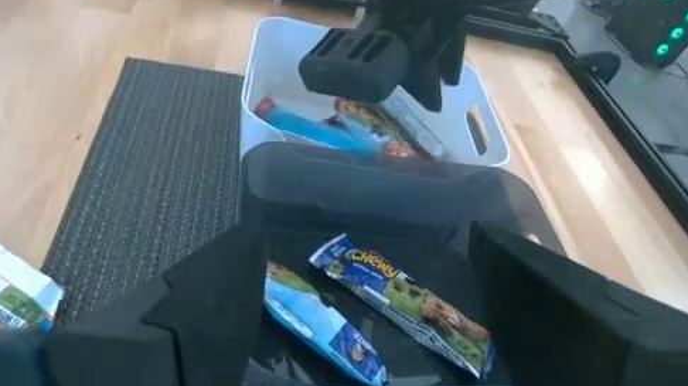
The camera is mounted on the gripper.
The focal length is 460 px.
From the lens, pixel (317, 321) is about 10.5 inches away.
Pixel (460, 200) lies at roughly 13.6 inches from the camera.
Between pixel (268, 130) and pixel (516, 105), the object deeper in the scene is pixel (516, 105).
Depth comparison of pixel (197, 214) and pixel (595, 9): the farther is pixel (595, 9).
The scene depth at pixel (204, 17) is 19.6 inches.
The distance from pixel (516, 105) to pixel (197, 214) is 15.9 inches.
